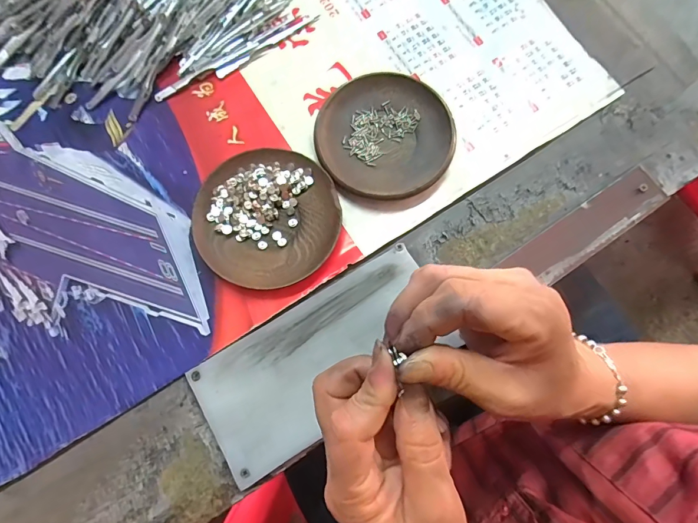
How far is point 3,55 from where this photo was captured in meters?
0.352

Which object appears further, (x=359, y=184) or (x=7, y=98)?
(x=7, y=98)

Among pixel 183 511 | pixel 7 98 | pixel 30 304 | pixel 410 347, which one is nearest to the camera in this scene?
pixel 410 347

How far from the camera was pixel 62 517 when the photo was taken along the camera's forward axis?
283mm

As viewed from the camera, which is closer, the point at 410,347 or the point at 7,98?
the point at 410,347

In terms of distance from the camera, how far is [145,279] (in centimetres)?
31.5

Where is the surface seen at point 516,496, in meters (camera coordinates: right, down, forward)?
(0.116, 0.163, 0.269)

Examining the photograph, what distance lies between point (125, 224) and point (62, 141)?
0.100 m

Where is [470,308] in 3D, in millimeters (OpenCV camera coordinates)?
(52, 21, 168)

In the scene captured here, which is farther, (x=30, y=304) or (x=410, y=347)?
(x=30, y=304)

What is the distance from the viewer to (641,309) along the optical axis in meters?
0.966

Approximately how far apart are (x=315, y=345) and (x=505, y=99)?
0.887ft

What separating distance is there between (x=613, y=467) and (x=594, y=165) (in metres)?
0.236

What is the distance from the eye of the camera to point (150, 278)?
0.315 meters

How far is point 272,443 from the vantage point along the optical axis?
283 millimetres

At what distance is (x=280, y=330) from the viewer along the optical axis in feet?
0.984

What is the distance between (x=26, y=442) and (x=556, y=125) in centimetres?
49.6

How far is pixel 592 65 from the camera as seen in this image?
0.352m

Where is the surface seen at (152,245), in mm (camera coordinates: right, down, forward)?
(-163, -13, 321)

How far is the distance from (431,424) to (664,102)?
0.366m

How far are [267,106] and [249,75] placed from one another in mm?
35

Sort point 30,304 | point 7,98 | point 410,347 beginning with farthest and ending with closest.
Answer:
point 7,98 → point 30,304 → point 410,347

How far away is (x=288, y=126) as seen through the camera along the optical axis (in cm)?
34.4
